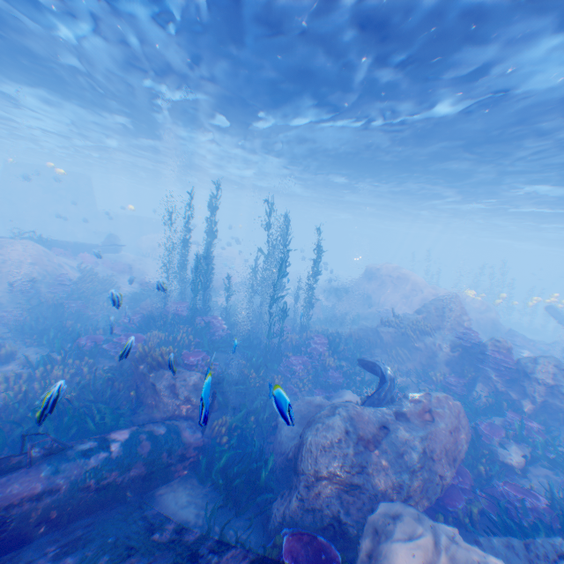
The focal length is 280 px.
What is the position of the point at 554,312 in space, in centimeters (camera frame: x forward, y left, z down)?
(2202, -2129, 237)

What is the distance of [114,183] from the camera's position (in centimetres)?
6144

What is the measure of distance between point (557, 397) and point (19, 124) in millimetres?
41221

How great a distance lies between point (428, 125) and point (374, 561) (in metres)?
16.1

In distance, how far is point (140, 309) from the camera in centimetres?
1689

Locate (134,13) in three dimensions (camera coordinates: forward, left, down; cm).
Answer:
(929, 486, -884)

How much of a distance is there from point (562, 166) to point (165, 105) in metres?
22.7

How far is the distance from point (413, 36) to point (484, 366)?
12476mm

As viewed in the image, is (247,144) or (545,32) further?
(247,144)

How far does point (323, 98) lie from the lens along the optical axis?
41.6 feet

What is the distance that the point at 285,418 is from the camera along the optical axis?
2701 millimetres

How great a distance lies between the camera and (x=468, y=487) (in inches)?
319

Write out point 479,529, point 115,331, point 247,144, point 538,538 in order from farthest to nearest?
point 247,144 > point 115,331 > point 479,529 > point 538,538

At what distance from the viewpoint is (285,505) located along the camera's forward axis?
631 centimetres

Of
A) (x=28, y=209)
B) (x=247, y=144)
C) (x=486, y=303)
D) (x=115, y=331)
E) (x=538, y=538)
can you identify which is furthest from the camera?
(x=28, y=209)

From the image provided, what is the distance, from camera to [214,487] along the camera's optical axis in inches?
278

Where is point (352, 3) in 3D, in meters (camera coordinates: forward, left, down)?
(7.63, -1.92, -7.53)

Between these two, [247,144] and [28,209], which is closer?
[247,144]

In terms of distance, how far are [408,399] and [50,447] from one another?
29.8 ft

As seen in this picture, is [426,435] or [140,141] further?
[140,141]

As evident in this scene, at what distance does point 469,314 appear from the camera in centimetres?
2131

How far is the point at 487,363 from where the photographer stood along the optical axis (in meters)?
11.9

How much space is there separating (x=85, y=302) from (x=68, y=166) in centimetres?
4357
